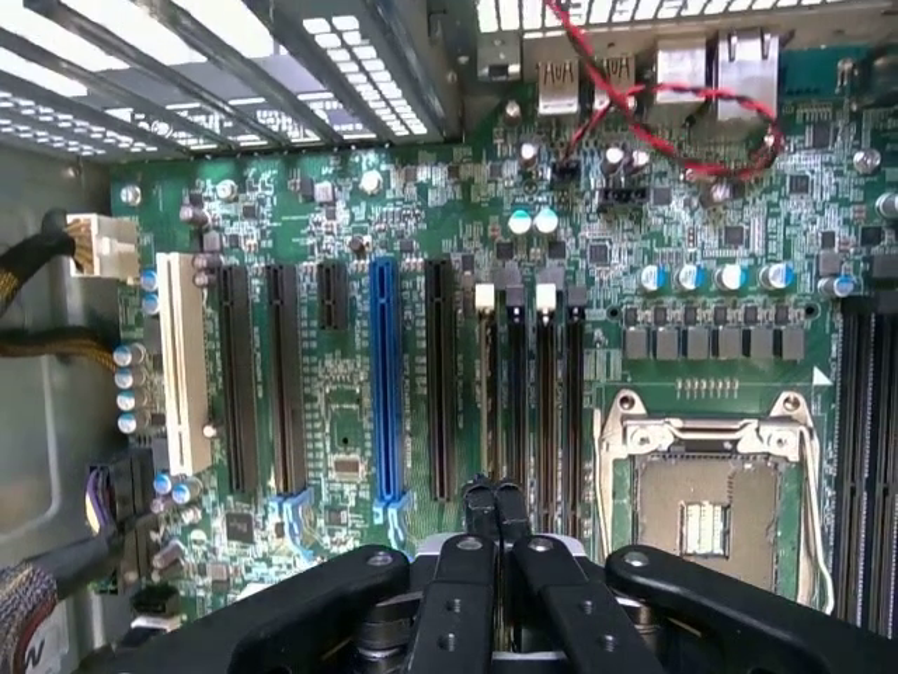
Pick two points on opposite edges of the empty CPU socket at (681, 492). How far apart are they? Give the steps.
True span ~ 7.3 cm
Edge pixels: (596, 488), (806, 498)
Span in pixels = sqrt((806 - 596)**2 + (498 - 488)**2) = 210 px
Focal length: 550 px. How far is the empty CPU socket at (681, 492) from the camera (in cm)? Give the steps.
Distance from the camera = focal length * true span / span in pixels = 550 * 7.3 / 210 = 19.1 cm
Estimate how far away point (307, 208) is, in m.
0.211
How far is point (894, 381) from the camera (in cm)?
18.4
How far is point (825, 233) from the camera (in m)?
0.185
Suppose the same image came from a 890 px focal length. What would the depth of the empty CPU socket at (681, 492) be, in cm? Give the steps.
Distance from the camera = focal length * true span / span in pixels = 890 * 7.3 / 210 = 30.9 cm
